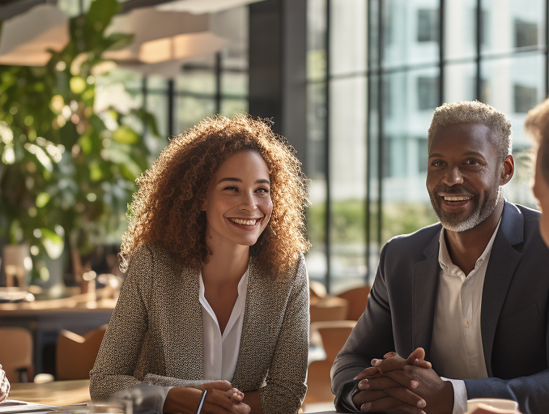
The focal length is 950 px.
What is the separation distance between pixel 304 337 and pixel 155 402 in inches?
25.0

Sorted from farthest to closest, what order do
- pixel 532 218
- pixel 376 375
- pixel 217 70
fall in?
pixel 217 70 > pixel 532 218 > pixel 376 375

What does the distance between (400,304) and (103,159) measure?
5878mm

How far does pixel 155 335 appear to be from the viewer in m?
2.58

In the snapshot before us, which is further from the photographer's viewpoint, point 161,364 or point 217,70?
point 217,70

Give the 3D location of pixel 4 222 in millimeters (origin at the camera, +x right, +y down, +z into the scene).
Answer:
(-2336, 134, 8208)

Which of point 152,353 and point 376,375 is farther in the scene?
point 152,353

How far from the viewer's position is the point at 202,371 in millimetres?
2589

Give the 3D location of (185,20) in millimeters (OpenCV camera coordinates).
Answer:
(-594, -1233, 6354)

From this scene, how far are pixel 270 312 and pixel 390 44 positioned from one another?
8250 mm

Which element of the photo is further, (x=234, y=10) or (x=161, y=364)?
(x=234, y=10)

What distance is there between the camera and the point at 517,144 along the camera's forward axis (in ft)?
30.9

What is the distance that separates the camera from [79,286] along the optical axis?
21.3 ft

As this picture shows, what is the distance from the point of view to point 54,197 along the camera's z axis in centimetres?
790

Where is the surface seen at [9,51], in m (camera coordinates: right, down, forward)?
(-1.91, -1.12, 6.88)

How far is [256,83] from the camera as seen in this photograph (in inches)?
431

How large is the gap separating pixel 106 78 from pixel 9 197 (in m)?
3.52

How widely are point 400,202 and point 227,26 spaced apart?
4.25 metres

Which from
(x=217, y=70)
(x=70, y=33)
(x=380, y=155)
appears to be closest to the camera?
(x=70, y=33)

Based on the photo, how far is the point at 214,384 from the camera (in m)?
2.10

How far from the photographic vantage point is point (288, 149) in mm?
3230

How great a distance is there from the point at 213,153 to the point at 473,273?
33.4 inches

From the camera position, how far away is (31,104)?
819cm
